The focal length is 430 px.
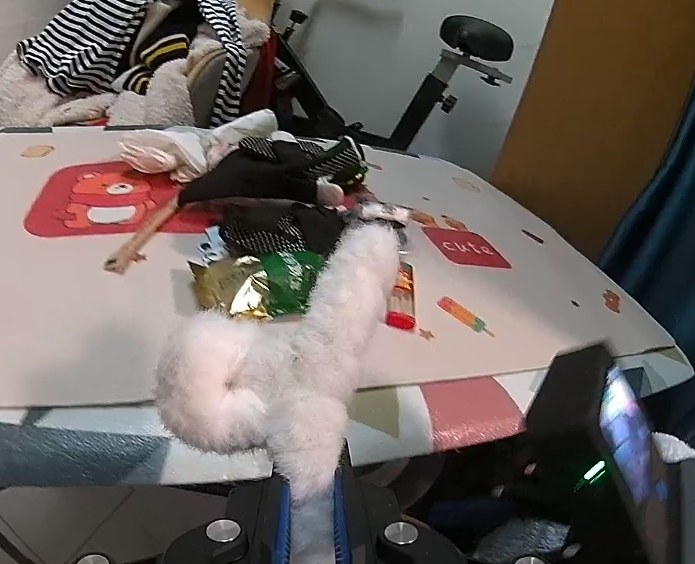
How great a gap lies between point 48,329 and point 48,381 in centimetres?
4.4

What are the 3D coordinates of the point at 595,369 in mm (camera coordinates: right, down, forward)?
(103, 32, 151)

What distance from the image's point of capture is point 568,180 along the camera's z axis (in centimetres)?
76.1

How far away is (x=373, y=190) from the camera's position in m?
0.543

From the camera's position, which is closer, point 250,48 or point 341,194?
point 341,194

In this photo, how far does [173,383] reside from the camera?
0.100 m

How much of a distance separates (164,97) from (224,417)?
771mm

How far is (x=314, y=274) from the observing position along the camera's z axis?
297 mm

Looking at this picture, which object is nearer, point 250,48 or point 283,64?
point 250,48

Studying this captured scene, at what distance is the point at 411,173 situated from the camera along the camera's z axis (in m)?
0.659

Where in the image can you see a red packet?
(401, 298)

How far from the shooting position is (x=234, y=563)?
0.209ft

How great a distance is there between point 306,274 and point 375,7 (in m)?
1.384

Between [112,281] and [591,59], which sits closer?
[112,281]

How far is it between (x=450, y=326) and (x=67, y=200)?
0.376 metres

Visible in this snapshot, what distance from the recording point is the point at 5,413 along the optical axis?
0.535 feet

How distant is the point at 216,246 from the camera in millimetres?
337

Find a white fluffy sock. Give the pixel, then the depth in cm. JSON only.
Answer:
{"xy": [304, 356], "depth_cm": 10.5}

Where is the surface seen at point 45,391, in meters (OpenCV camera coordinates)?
(-0.164, 0.055, 0.183)
